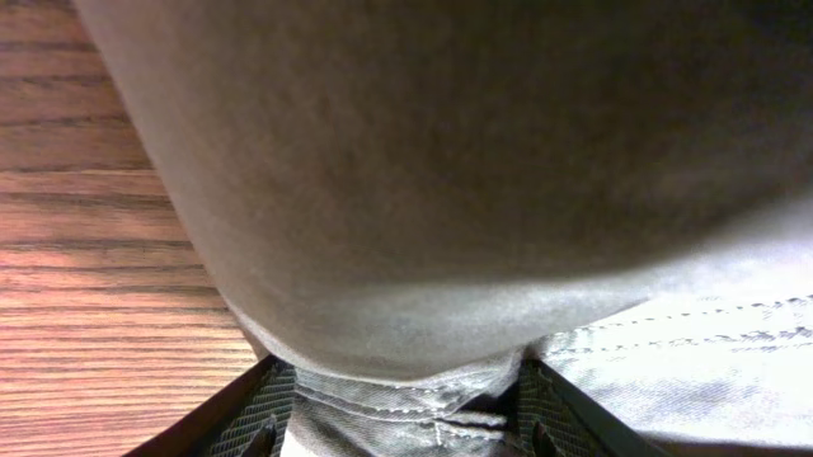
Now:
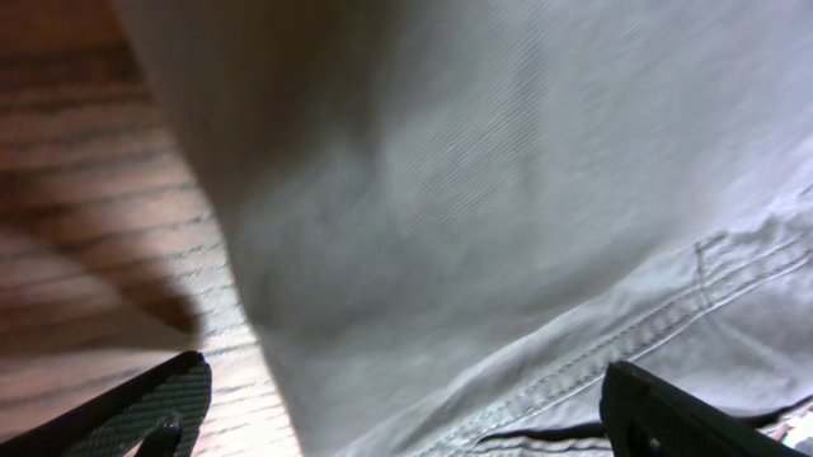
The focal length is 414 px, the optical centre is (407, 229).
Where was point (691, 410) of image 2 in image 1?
on the gripper
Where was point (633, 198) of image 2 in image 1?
out of view
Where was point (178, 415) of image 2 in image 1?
on the gripper
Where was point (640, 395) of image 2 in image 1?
on the gripper
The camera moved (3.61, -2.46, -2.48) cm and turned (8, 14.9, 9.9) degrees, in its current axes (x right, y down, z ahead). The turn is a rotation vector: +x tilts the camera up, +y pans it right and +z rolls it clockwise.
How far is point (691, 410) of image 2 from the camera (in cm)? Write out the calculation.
Match in image 1: it moves with the camera, so can't triangulate
Depth ~ 6.8 cm
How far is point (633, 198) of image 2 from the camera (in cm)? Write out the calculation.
Match in image 1: out of view, so can't triangulate
Depth ~ 13.6 cm
